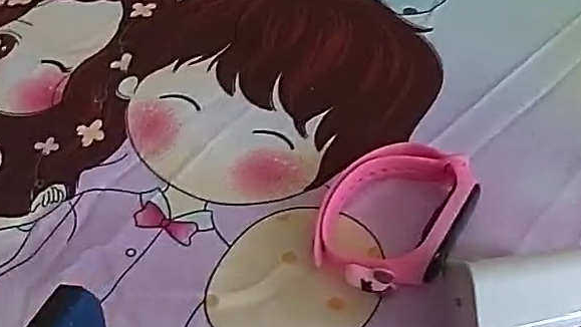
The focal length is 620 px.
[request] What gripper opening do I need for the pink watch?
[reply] I'd say 5 cm.
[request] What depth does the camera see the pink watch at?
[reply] Estimated at 23 cm.
